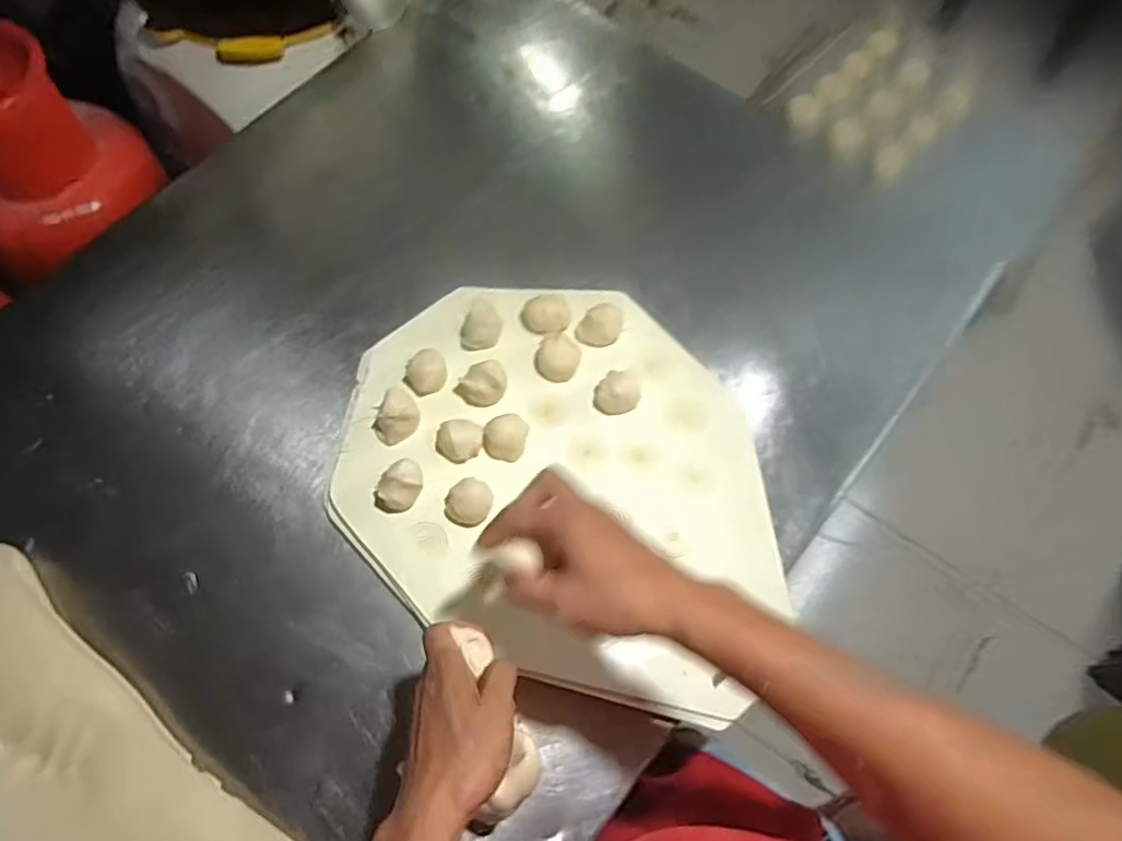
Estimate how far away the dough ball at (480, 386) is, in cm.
68.3
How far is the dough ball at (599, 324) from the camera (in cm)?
71.2
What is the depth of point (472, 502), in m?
0.624
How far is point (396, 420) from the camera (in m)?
0.643
